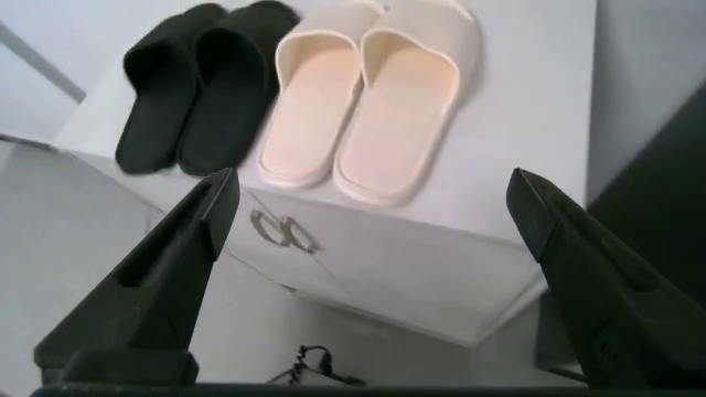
Q: What is the distance between the camera and the surface at x=495, y=132 (inches)? Leave out the unit.
A: 13.7
Q: Given the surface at x=39, y=259 and the surface at x=125, y=160, return the one farther from the camera.
A: surface at x=39, y=259
Q: Which sits further from the lens, the surface at x=415, y=243 or the surface at x=364, y=366?
A: surface at x=364, y=366
Q: Please determine how far apart the surface at x=415, y=243 and the surface at x=125, y=160 are. Use inches. Leave out the unit.
A: 12.9
Q: What is the depth value of the surface at x=20, y=255 (inches)? Leave out the unit.
A: 56.3
Q: Quick one: depth of the surface at x=501, y=89 (inches)? Leave out the unit.
A: 14.6
